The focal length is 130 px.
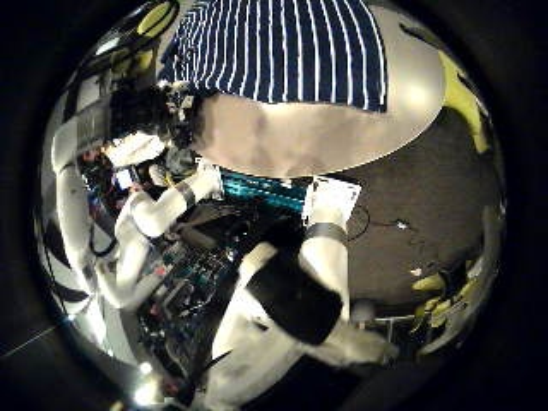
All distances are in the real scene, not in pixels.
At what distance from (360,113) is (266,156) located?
0.710ft

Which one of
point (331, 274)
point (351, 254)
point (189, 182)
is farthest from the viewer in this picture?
point (351, 254)

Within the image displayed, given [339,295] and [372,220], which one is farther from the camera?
[372,220]

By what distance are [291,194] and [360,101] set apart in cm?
29.9

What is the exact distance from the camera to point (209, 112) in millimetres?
283

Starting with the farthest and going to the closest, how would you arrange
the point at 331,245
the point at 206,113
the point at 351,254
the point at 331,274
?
the point at 351,254 > the point at 206,113 > the point at 331,245 > the point at 331,274

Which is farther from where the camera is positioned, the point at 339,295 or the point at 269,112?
the point at 269,112

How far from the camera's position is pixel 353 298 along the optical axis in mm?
1835

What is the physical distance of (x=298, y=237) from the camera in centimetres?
45.0

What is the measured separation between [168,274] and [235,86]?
17.510 ft

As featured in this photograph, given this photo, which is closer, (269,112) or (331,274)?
(331,274)

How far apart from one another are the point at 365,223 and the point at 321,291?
4.028ft

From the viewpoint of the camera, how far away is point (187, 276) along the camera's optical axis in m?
3.336

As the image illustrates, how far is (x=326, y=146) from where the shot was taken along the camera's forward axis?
0.754 ft

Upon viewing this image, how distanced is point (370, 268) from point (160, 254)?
5533 mm

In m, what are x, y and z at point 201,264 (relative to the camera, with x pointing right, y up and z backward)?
(-1.981, -1.816, -3.266)

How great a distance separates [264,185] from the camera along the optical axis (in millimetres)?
426

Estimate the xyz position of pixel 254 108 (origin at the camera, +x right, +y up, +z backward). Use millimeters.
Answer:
(-33, 202, -242)

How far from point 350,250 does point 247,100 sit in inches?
64.63

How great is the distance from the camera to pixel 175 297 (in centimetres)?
307.5

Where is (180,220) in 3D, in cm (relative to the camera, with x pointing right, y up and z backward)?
(-105.1, -21.3, -134.1)

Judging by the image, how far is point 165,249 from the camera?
3.487m

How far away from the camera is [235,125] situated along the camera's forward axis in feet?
0.923
